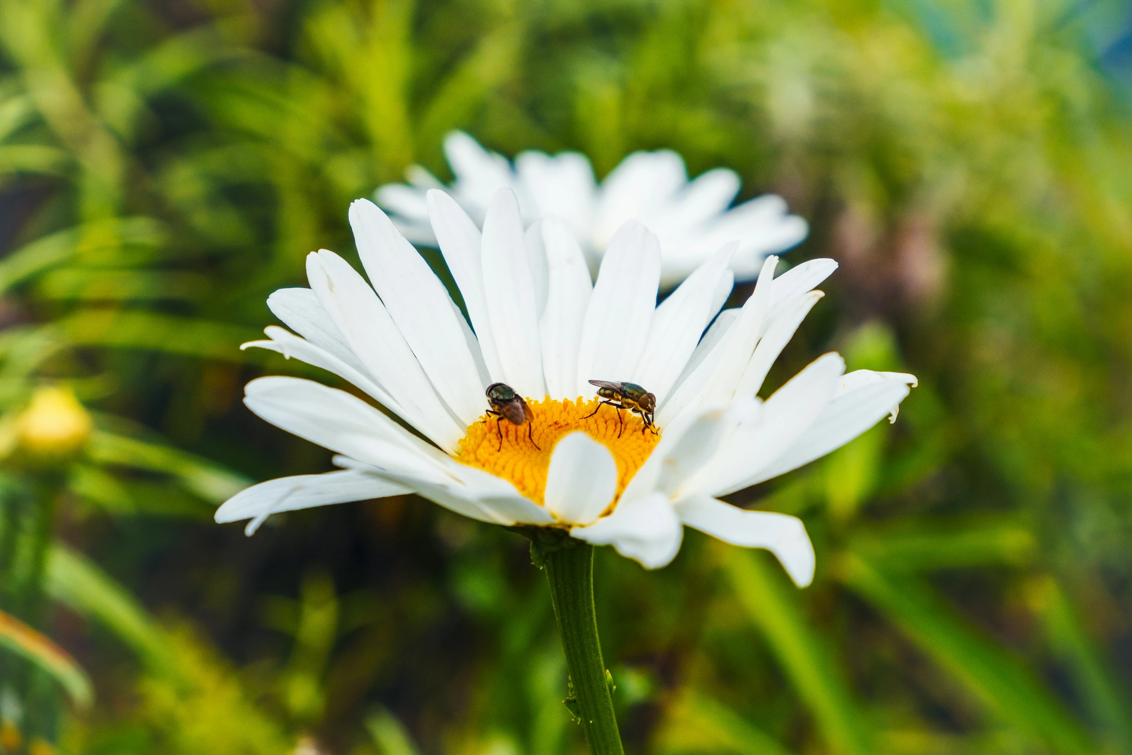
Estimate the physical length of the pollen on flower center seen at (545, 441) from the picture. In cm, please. 2.2 centimetres or so.
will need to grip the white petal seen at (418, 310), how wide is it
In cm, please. The white petal seen at (418, 310): about 0.6 centimetres.
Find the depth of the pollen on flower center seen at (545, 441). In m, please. It's 0.116 metres away.
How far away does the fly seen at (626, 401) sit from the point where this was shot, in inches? Its depth is about 4.7 inches.
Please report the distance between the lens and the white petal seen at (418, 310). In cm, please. The depth is 11.8 centimetres.
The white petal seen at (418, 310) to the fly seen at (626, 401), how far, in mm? Close to 25 millimetres.
